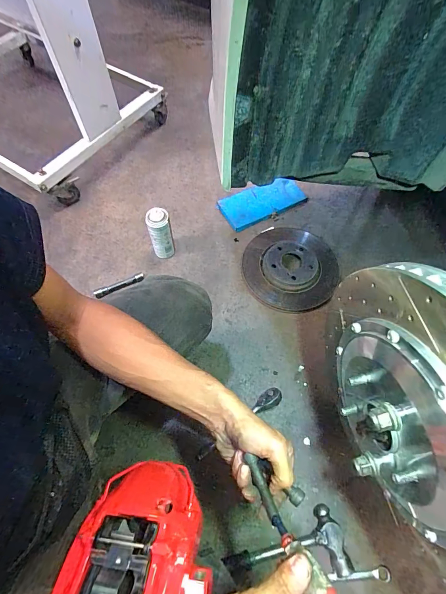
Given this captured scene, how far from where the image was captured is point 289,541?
30.0 centimetres

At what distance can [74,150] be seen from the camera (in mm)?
998

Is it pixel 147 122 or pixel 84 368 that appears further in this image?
pixel 147 122

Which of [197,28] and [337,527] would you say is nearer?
[337,527]

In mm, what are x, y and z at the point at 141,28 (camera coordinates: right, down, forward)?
(-400, -1319, 1558)

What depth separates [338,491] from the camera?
2.337 ft

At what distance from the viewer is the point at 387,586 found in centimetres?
63.8

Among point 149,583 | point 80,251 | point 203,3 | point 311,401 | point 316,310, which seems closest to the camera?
point 149,583

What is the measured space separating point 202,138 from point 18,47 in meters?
0.901

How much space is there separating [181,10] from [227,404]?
213.6 centimetres

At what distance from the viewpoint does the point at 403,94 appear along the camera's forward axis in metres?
0.471

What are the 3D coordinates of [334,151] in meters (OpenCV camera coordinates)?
(0.191, -0.250, 0.545)

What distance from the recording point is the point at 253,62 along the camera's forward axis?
370 millimetres

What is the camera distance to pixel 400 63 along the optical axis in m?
0.432

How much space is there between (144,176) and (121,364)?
0.941 metres

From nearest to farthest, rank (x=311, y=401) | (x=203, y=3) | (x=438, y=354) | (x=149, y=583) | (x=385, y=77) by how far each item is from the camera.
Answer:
1. (x=438, y=354)
2. (x=149, y=583)
3. (x=385, y=77)
4. (x=311, y=401)
5. (x=203, y=3)

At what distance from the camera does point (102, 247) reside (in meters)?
1.013

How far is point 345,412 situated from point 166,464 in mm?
274

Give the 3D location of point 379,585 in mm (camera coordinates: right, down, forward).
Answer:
(314, 580, 638)

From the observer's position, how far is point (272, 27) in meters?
0.332

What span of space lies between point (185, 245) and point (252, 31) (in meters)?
0.720

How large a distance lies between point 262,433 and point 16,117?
1.585m

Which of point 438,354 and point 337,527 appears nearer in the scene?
point 438,354
